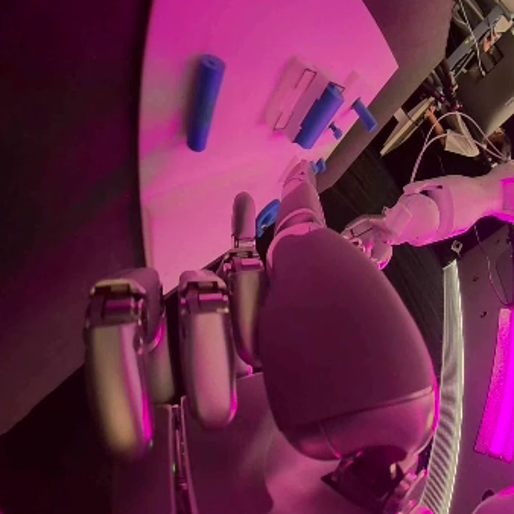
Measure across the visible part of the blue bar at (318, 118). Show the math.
Physical size: about 6.2 cm
Edges: (301, 145), (339, 86)
Apparent size = sqrt((339 - 301)^2 + (145 - 86)^2) = 70 px
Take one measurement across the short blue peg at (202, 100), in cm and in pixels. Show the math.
Physical size: about 4.7 cm
Edges: (193, 149), (212, 55)
Apparent size = sqrt((212 - 193)^2 + (149 - 55)^2) = 96 px
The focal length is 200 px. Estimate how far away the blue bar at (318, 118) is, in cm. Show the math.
Distance = focal length * physical size / apparent size = 200 * 6.2 / 70 = 17.7 cm
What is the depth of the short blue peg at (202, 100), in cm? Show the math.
Distance = focal length * physical size / apparent size = 200 * 4.7 / 96 = 9.8 cm
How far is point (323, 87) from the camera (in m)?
0.156
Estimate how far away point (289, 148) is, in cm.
25.4
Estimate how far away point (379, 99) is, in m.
0.363
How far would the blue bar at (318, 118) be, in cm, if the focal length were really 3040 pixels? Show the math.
Distance = focal length * physical size / apparent size = 3040 * 6.2 / 70 = 269.3 cm
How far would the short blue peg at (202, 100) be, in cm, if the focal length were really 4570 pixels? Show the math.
Distance = focal length * physical size / apparent size = 4570 * 4.7 / 96 = 223.7 cm
